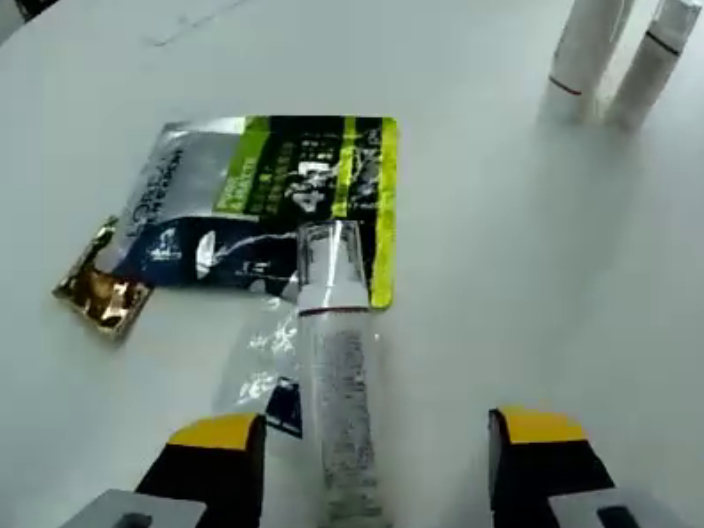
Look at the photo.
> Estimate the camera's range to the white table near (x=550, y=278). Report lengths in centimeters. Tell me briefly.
Looking through the camera, the white table near (x=550, y=278) is about 17.2 centimeters away.
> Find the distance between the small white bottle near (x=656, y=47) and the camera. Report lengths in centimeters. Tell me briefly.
Looking through the camera, the small white bottle near (x=656, y=47) is about 15.0 centimeters away.
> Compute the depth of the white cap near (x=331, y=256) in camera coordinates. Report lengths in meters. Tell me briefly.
From the viewpoint of this photo, the white cap near (x=331, y=256) is 0.154 meters away.
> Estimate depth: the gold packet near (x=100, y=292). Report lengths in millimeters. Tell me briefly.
The gold packet near (x=100, y=292) appears at a camera distance of 173 millimeters.
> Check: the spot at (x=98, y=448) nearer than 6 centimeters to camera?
No
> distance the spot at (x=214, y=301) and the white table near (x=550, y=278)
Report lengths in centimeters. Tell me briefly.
The distance from the spot at (x=214, y=301) to the white table near (x=550, y=278) is 16.7 centimeters.
